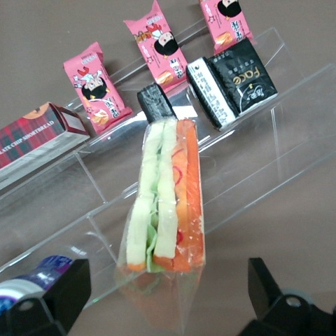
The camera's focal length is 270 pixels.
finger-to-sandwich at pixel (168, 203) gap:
4.6 centimetres
